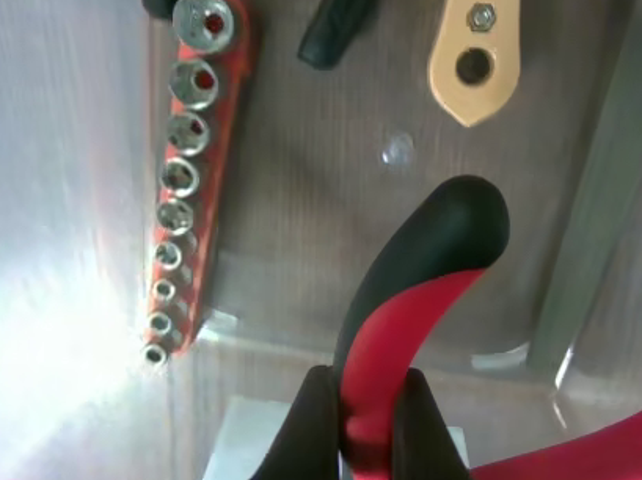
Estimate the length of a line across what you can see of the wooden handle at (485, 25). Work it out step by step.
True size: about 2.1 cm
Opposite edges: (442, 23), (519, 27)
Apparent size = sqrt((519 - 442)^2 + (27 - 23)^2) = 77 px
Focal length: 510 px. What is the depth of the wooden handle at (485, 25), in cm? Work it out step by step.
Distance = focal length * true size / apparent size = 510 * 2.1 / 77 = 13.9 cm
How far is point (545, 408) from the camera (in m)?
0.20
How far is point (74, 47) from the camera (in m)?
0.16
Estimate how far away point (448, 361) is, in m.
0.19
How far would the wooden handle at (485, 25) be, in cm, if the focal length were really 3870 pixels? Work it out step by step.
Distance = focal length * true size / apparent size = 3870 * 2.1 / 77 = 105.5 cm
